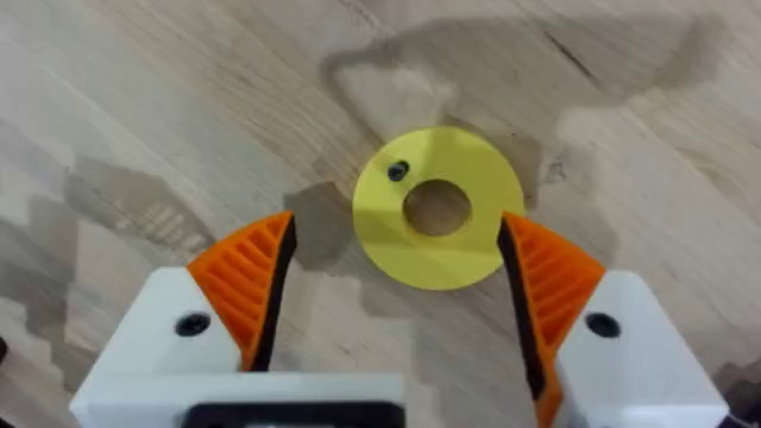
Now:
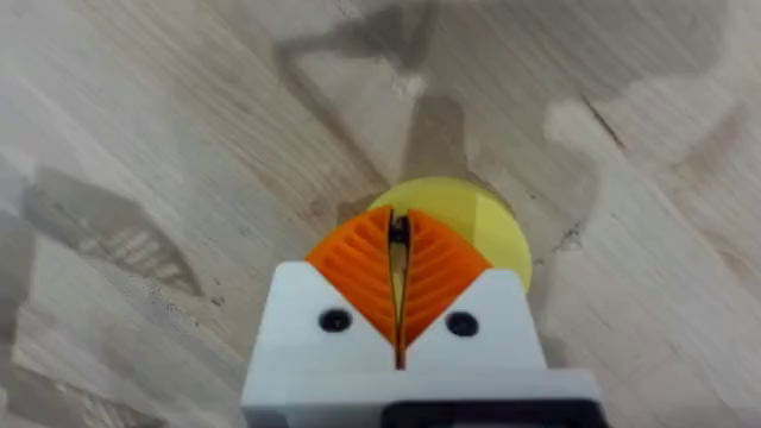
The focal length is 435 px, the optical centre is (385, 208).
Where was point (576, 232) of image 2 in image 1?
[558, 164]
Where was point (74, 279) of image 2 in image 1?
[113, 257]
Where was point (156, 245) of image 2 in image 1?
[180, 217]
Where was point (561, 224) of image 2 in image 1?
[543, 157]
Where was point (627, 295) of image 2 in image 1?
[617, 221]
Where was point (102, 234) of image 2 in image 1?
[134, 213]
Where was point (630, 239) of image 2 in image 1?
[612, 165]
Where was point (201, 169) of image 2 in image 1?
[214, 142]
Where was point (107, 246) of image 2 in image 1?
[139, 223]
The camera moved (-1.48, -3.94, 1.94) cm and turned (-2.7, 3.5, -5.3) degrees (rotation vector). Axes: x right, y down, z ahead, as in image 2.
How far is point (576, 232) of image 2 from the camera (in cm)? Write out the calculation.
Same point in image 1: (558, 164)
Lens distortion: small
Corrected for the turn = (558, 164) rotated by (2.7, -3.5, 5.3) degrees = (533, 159)
Parallax in y = 159 - 232 = -73 px
Pixels from centre = 159 - 208 = -49 px
Depth = (focal length × move down - pixels from centre × move ahead) / parallax = (435 × (-3.94) - (-49) × 1.94) / (-73) = (-1713.9 - (-95.06)) / (-73) = -1618.84 / (-73) = 22.2 cm
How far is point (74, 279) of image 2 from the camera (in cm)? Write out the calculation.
Same point in image 1: (113, 257)
Lens distortion: small
Corrected for the turn = (113, 257) rotated by (2.7, -3.5, 5.3) degrees = (73, 210)
Parallax in y = 210 - 279 = -69 px
Pixels from centre = 210 - 208 = 2 px
Depth = (focal length × move down - pixels from centre × move ahead) / parallax = (435 × (-3.94) - 2 × 1.94) / (-69) = (-1713.9 - 3.88) / (-69) = -1717.78 / (-69) = 24.9 cm
